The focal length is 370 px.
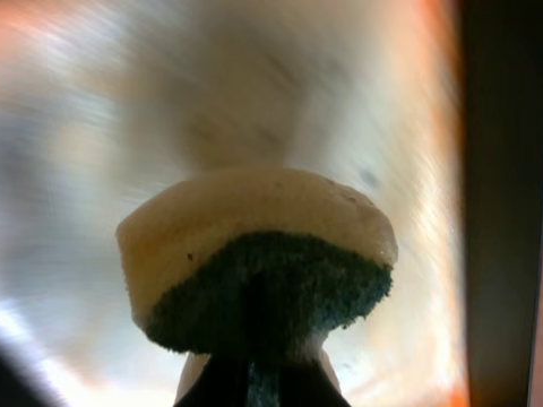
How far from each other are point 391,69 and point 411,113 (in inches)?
0.64

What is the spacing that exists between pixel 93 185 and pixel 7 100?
0.032 m

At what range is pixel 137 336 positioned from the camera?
145 mm

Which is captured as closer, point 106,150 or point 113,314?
point 106,150

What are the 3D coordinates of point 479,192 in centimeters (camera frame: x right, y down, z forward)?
(7.7, -0.4, 13.7)

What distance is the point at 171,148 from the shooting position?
0.111 metres

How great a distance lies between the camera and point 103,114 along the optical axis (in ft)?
0.339

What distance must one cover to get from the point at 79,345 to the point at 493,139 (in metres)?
0.173

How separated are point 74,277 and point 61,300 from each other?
12 millimetres

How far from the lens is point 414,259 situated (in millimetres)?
145

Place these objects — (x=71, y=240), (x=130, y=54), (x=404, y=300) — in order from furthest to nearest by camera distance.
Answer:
(x=404, y=300)
(x=71, y=240)
(x=130, y=54)

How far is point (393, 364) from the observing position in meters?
0.174

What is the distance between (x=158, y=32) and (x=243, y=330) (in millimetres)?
78

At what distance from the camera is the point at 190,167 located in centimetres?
11.4

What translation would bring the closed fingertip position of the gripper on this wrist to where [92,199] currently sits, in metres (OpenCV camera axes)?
(-0.054, -0.036, 0.020)

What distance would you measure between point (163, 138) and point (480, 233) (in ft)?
0.409

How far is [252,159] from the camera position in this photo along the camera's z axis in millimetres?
116

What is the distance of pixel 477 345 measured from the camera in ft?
0.585

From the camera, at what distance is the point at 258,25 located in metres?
0.098

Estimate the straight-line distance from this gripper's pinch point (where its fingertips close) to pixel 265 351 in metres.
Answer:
0.024

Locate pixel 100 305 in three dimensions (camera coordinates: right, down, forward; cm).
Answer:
(-6.4, 3.8, 13.5)

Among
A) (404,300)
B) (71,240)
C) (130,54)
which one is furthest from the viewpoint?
(404,300)

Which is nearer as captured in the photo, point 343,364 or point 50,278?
point 50,278

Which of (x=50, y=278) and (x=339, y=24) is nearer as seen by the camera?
(x=339, y=24)

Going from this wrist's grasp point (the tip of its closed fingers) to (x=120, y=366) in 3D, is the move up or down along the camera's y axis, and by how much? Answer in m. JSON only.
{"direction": "down", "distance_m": 0.034}

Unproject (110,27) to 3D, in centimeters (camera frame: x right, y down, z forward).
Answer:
(-4.2, -4.6, 9.3)

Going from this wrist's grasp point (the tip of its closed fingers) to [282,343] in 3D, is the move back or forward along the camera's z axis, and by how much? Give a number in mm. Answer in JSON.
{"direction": "back", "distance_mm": 24}
